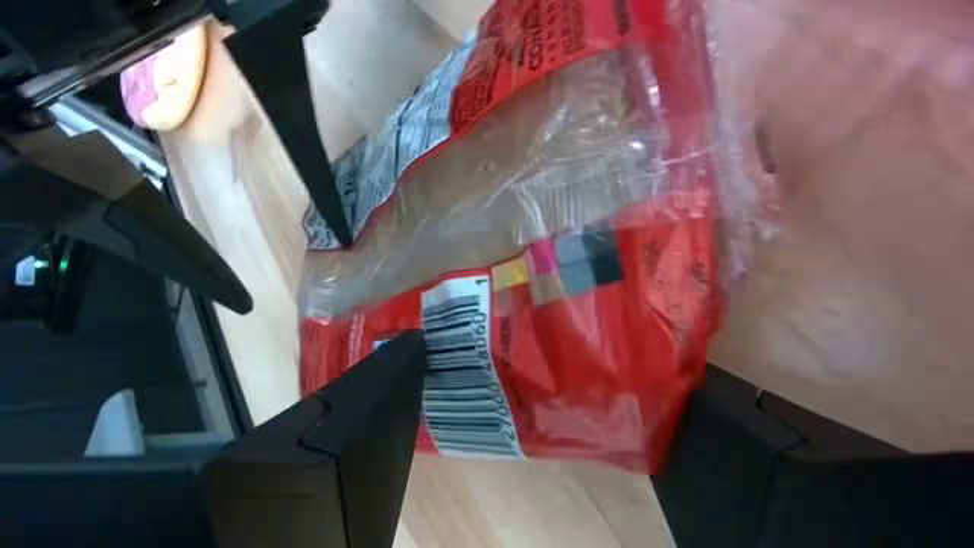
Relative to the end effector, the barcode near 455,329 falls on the left.
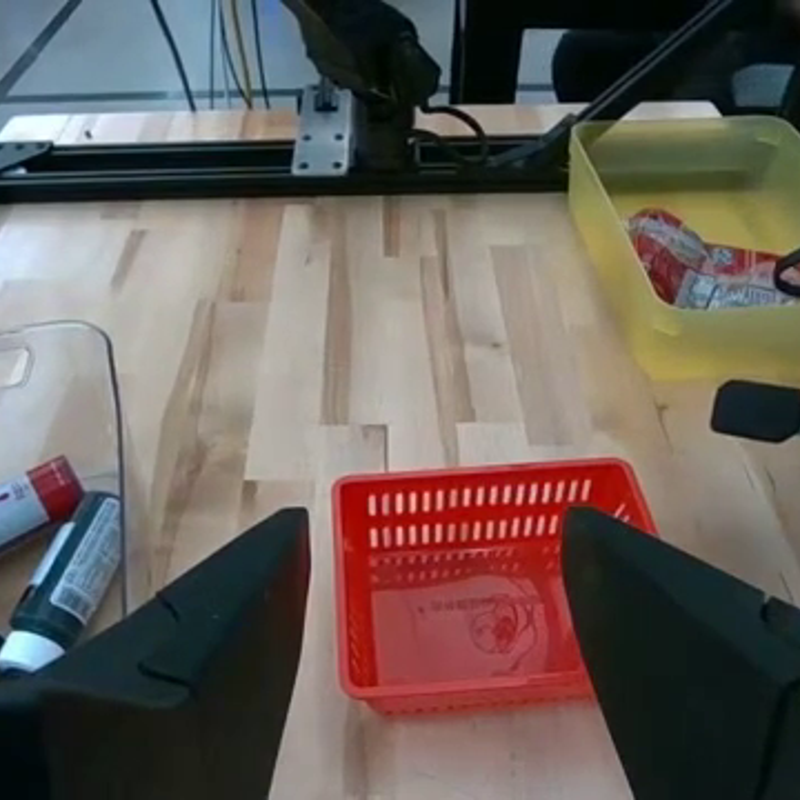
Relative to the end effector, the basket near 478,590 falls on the right.
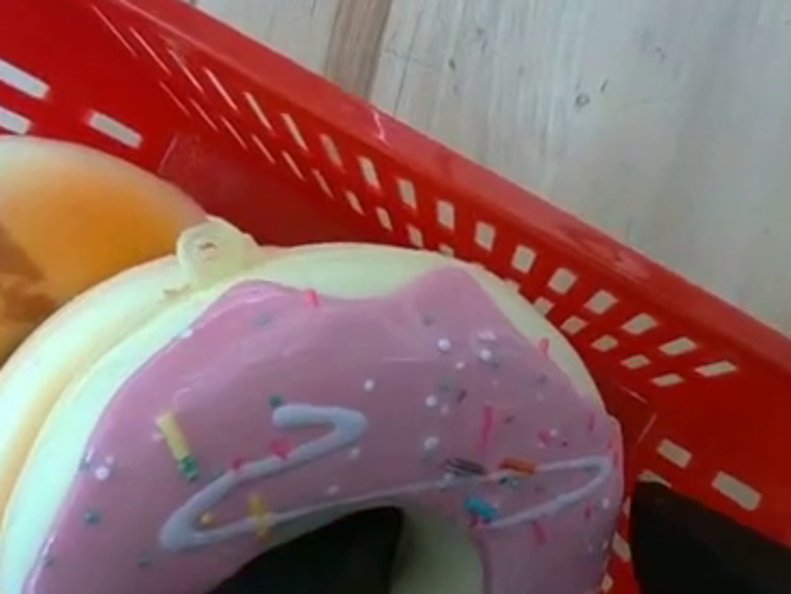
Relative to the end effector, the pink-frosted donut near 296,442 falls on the left.
